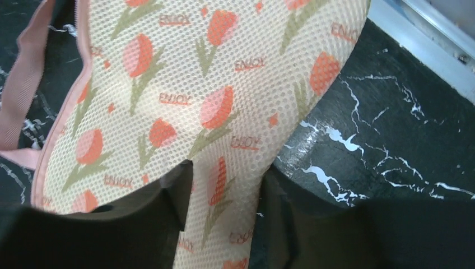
Left/right offset of the pink strap at pixel (23, 78) with respect to the end effector?
Options: 6.6 in to the right | 6.6 in to the left
6.6 in to the left
i need the depth for the pink strap at pixel (23, 78)
Options: 7.8 in | 13.0 in | 21.5 in
7.8 in
